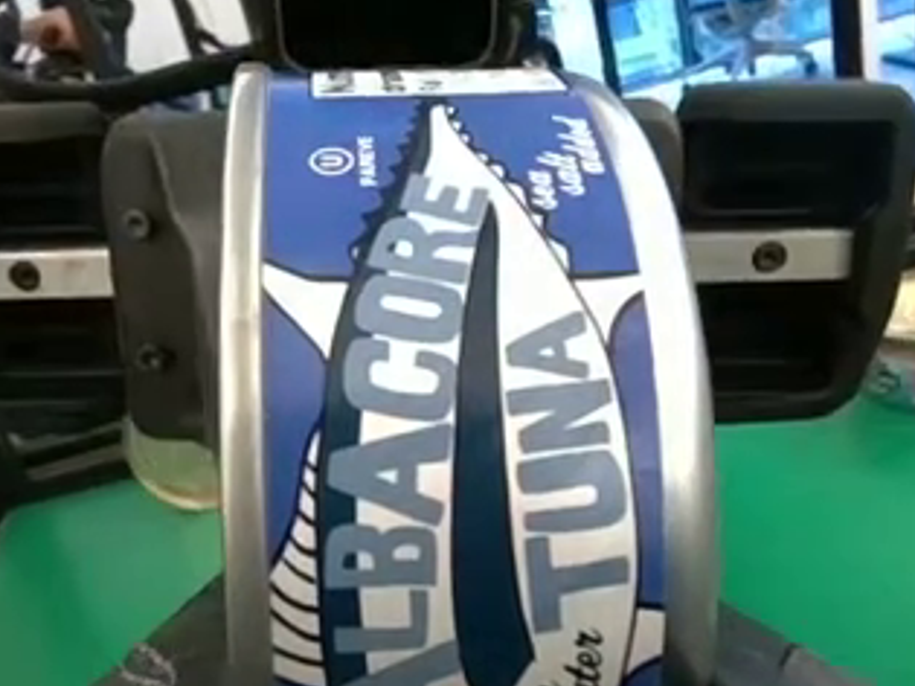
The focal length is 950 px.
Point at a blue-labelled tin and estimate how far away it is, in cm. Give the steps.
Position in the image: (466, 440)
Edge pixels: (225, 491), (710, 471)
Size in the image = sqrt((710 - 225)^2 + (491 - 471)^2) = 485 px
True size ≈ 3.3 cm
Distance from the camera = focal length * true size / size in the image = 950 * 3.3 / 485 = 6.5 cm
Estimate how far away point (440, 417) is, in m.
0.063
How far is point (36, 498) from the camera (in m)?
0.672
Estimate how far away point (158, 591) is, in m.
0.521
